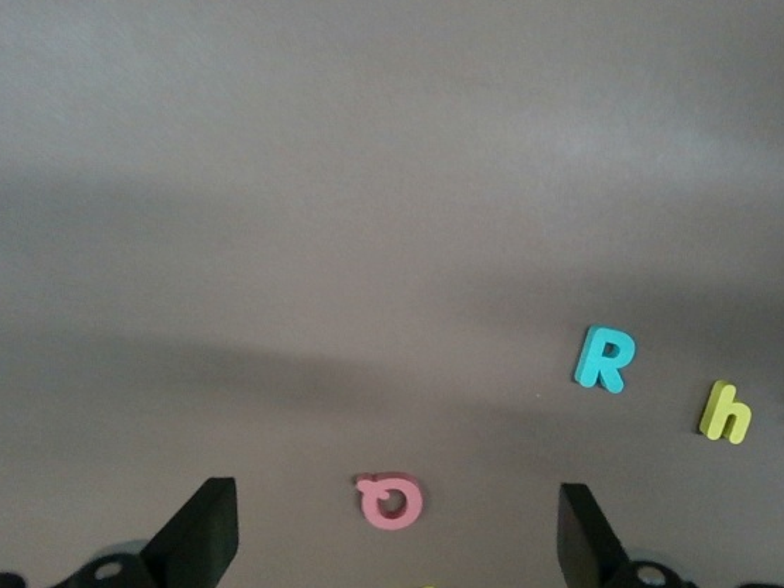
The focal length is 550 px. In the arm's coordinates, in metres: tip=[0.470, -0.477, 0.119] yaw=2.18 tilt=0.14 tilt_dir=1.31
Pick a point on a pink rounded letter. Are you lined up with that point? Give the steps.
Pink rounded letter: at (377, 487)
Where the gripper would land: (390, 372)
Error right in the image: about -0.010 m
Error up in the image: about -0.064 m
Image right, in the arm's axes = (cos(yaw), sin(yaw)) = (cos(2.18), sin(2.18)) = (-0.572, 0.820)
Image up, in the arm's axes = (-sin(yaw), cos(yaw)) = (-0.820, -0.572)
Move = error right * image right + error up * image up = -0.010 * (-0.572, 0.820) + (-0.064) * (-0.820, -0.572) = (0.058, 0.028) m
Target = tip + move = (0.470, -0.477) + (0.058, 0.028) = (0.528, -0.449) m
Distance to move = sqrt(0.058^2 + 0.028^2) = 0.064 m
Lined up (within 0.02 m)? 0.064 >= 0.02, so no
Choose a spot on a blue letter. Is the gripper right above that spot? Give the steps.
Blue letter: at (608, 348)
Where the gripper would land: (390, 372)
Error right in the image: about 0.119 m
Error up in the image: about 0.007 m
Image right, in the arm's axes = (cos(yaw), sin(yaw)) = (cos(2.18), sin(2.18)) = (-0.572, 0.820)
Image up, in the arm's axes = (-sin(yaw), cos(yaw)) = (-0.820, -0.572)
Move = error right * image right + error up * image up = 0.119 * (-0.572, 0.820) + 0.007 * (-0.820, -0.572) = (-0.074, 0.094) m
Target = tip + move = (0.470, -0.477) + (-0.074, 0.094) = (0.396, -0.383) m
Distance to move = sqrt((-0.074)^2 + 0.094^2) = 0.120 m
Lined up (within 0.02 m)? 0.120 >= 0.02, so no
